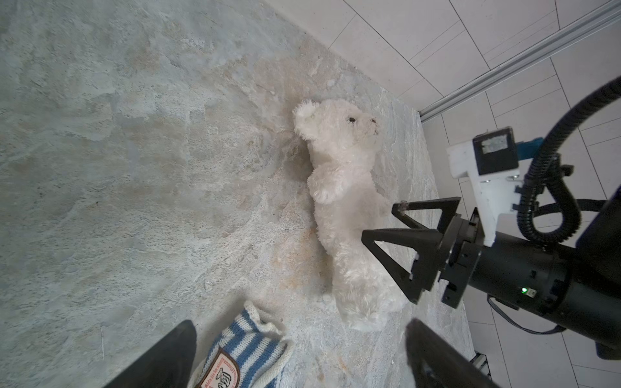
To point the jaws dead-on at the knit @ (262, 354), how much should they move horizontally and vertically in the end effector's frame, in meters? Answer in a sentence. In gripper coordinates, pointing the fingers straight at the knit @ (262, 354) calls for a shift of 0.035 meters left and 0.131 meters down.
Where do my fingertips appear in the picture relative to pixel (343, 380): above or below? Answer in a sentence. In the picture, the fingertips are above pixel (343, 380).
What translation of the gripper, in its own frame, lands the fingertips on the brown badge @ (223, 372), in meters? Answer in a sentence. The TCP reaches the brown badge @ (223, 372) after a tool-frame translation of 0.069 meters left, 0.131 meters down and 0.055 meters forward.
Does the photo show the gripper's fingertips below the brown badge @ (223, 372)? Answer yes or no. No.
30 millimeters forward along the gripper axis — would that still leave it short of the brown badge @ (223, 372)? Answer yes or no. yes
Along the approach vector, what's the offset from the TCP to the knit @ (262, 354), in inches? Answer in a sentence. The knit @ (262, 354) lies ahead of the gripper tips, along the gripper axis, by 2.7 inches.
